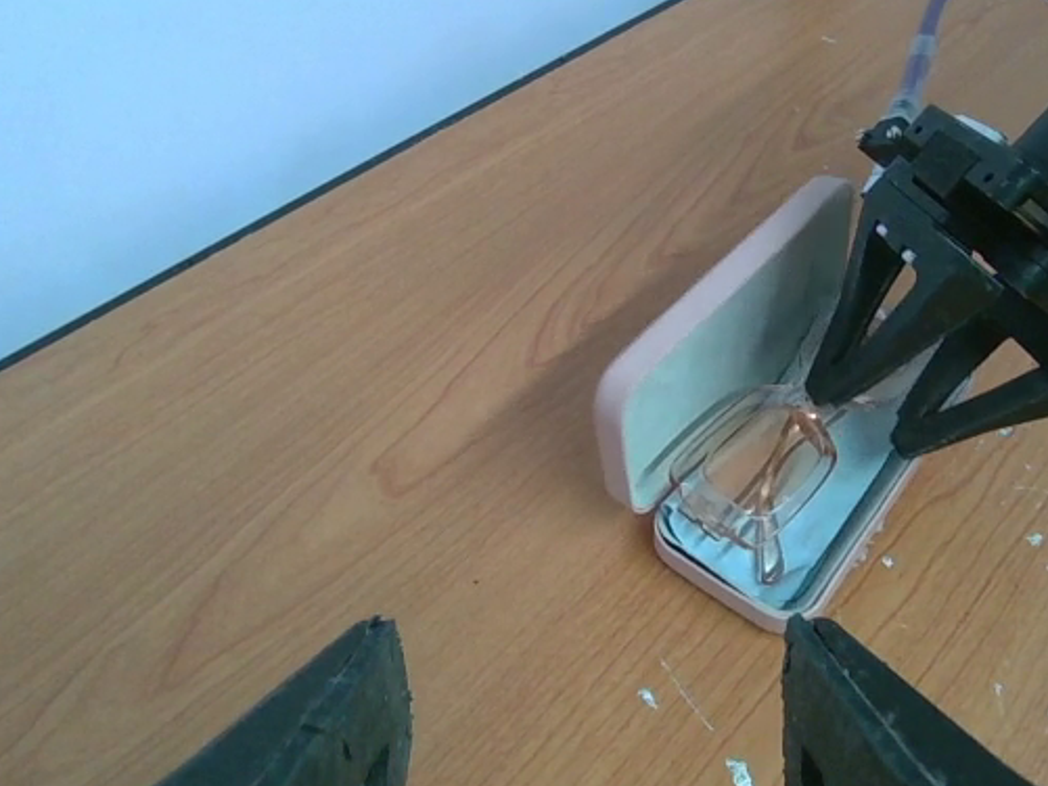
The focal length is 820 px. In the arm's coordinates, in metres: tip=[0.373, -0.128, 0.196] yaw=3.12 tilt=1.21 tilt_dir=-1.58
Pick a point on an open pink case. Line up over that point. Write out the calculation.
Open pink case: pixel (724, 339)
Going straight down, the gripper lands: below the image
Error right in the image ≈ 0.045 m
Error up in the image ≈ 0.182 m
Image right, in the arm's axes = (cos(yaw), sin(yaw)) = (cos(3.12), sin(3.12)) = (-1.000, 0.022)
Image up, in the arm's axes = (-sin(yaw), cos(yaw)) = (-0.022, -1.000)
Move = error right × image right + error up × image up = 0.045 × (-1.000, 0.022) + 0.182 × (-0.022, -1.000) = (-0.049, -0.181) m
New position = tip + move = (0.373, -0.128) + (-0.049, -0.181) = (0.324, -0.309) m
Distance to move = √((-0.049)² + (-0.181)²) = 0.188 m
Lined up to begin with (within 0.02 m)? 0.188 ≥ 0.02, so no
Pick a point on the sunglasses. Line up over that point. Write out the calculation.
Sunglasses: pixel (756, 475)
Going straight down, the gripper lands: below the image
Error right in the image ≈ 0.060 m
Error up in the image ≈ 0.161 m
Image right, in the arm's axes = (cos(yaw), sin(yaw)) = (cos(3.12), sin(3.12)) = (-1.000, 0.022)
Image up, in the arm's axes = (-sin(yaw), cos(yaw)) = (-0.022, -1.000)
Move = error right × image right + error up × image up = 0.060 × (-1.000, 0.022) + 0.161 × (-0.022, -1.000) = (-0.064, -0.160) m
New position = tip + move = (0.373, -0.128) + (-0.064, -0.160) = (0.309, -0.288) m
Distance to move = √((-0.064)² + (-0.160)²) = 0.172 m
Lined up to begin with (within 0.02 m)? 0.172 ≥ 0.02, so no
